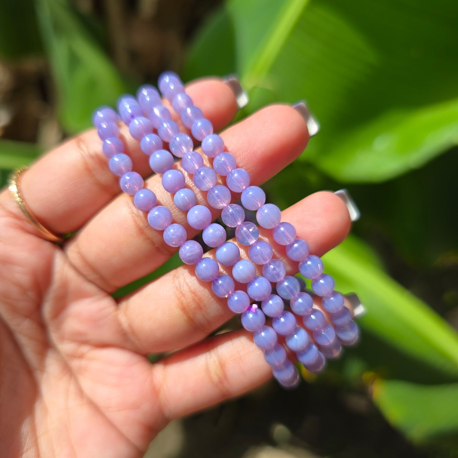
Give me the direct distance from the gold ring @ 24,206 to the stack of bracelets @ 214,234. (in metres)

Approximately 0.052 metres.

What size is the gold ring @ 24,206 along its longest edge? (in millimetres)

Maybe 21 millimetres.

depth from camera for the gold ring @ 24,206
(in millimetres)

165 millimetres, roughly.

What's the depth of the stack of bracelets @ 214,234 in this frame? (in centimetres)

Somewhere near 15.4 centimetres.

